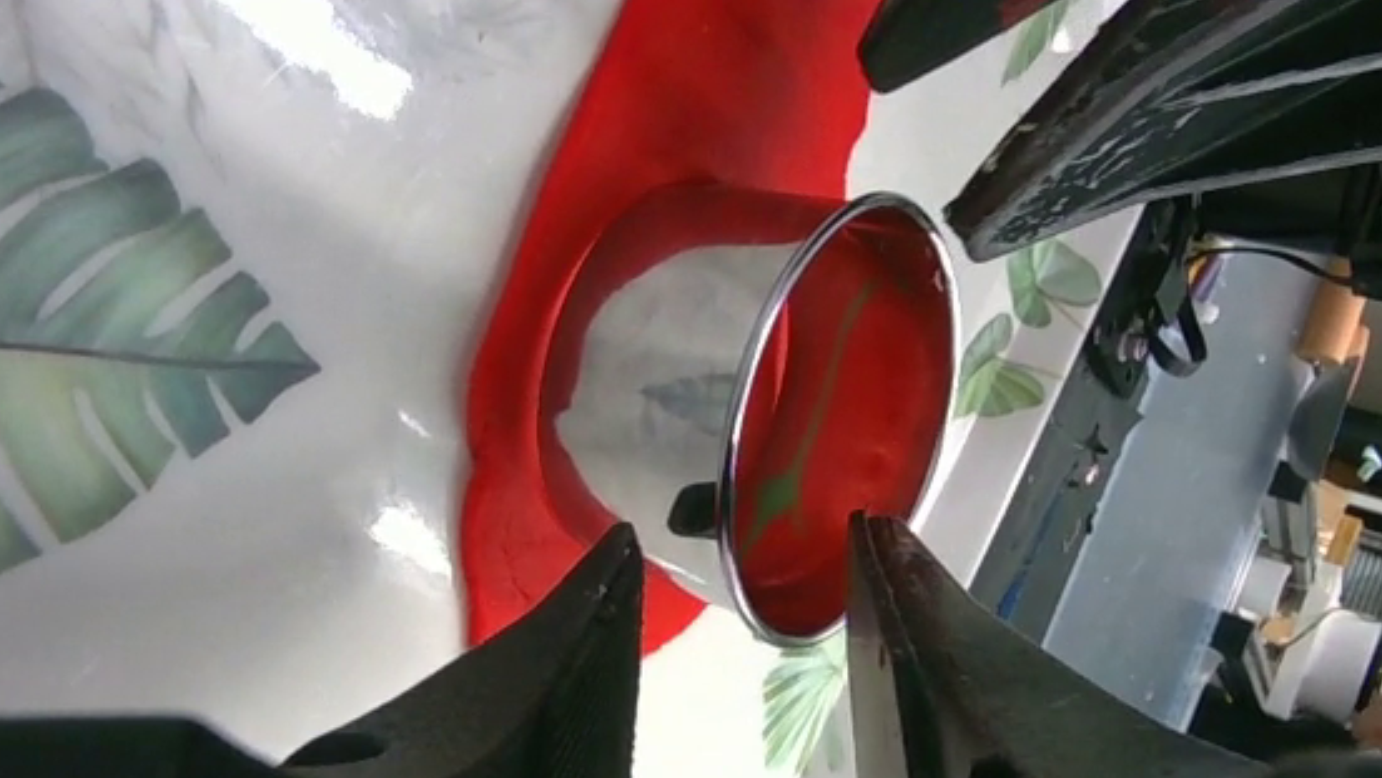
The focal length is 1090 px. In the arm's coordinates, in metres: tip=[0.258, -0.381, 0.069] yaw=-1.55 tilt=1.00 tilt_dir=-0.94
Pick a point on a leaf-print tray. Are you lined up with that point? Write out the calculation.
Leaf-print tray: at (134, 63)
Spot straight below the gripper: (597, 482)
Gap right in the picture: about -0.052 m
Gap up in the picture: about 0.064 m
Picture right, in the arm's axes = (cos(yaw), sin(yaw)) = (cos(-1.55), sin(-1.55)) = (0.021, -1.000)
Picture up, in the arm's axes = (-sin(yaw), cos(yaw)) = (1.000, 0.021)
Move = gap right * picture right + gap up * picture up = -0.052 * (0.021, -1.000) + 0.064 * (1.000, 0.021) = (0.063, 0.053) m
New position = tip + move = (0.258, -0.381) + (0.063, 0.053) = (0.321, -0.328) m
Distance to move = sqrt(0.063^2 + 0.053^2) = 0.082 m
Lined up (within 0.02 m)? 0.082 >= 0.02, so no
